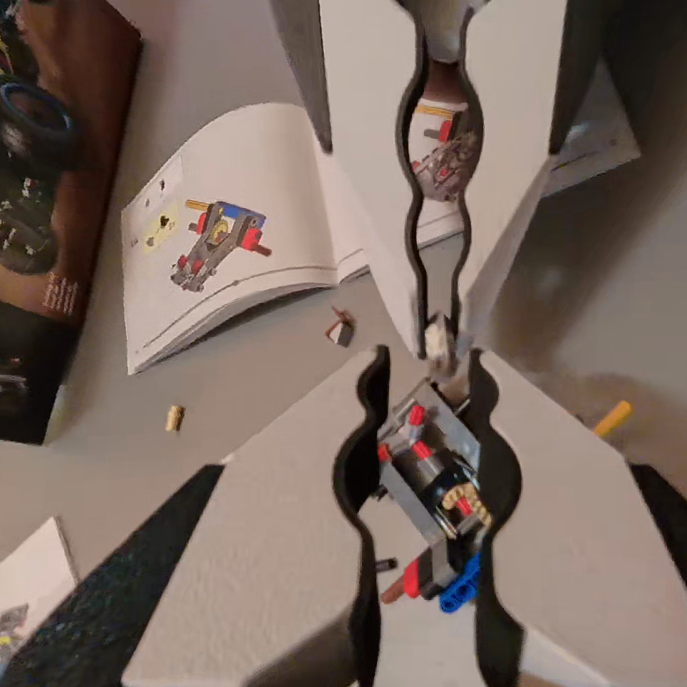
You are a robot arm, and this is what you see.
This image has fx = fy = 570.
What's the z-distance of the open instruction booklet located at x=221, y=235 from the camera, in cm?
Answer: 29.1 centimetres.
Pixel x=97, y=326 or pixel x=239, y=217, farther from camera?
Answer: Pixel x=97, y=326.
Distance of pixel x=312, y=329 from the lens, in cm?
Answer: 27.3 centimetres.
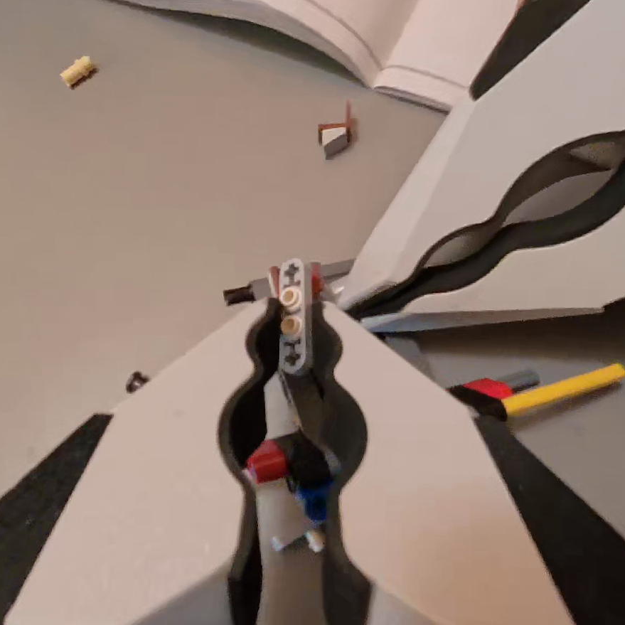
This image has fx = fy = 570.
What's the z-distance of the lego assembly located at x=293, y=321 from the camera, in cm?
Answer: 14.4 centimetres.
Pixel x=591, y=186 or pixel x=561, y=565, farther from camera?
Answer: Pixel x=591, y=186.
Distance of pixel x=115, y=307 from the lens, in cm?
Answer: 18.6 centimetres.
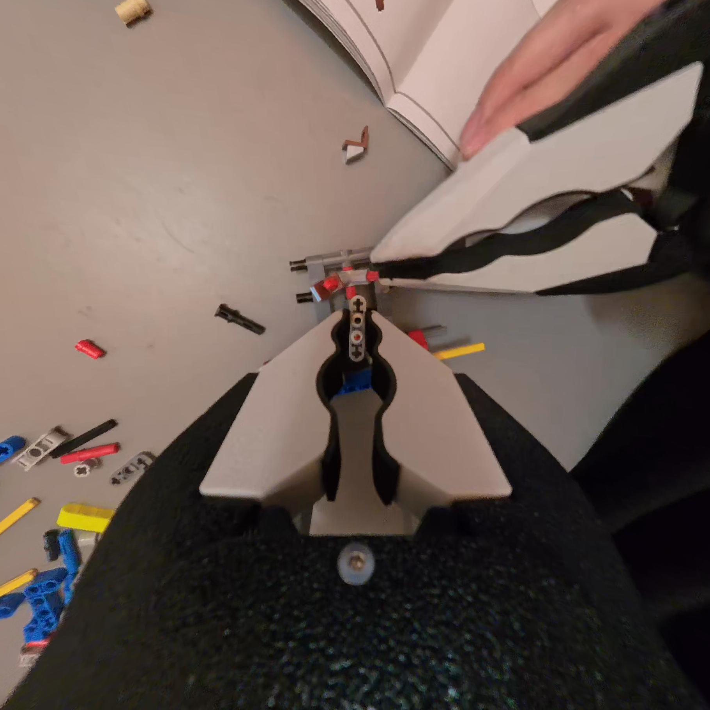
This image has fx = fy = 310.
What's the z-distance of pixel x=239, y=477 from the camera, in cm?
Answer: 6.8 centimetres.
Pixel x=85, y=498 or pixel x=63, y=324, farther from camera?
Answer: Pixel x=85, y=498.
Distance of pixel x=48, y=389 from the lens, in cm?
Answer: 15.3 centimetres.
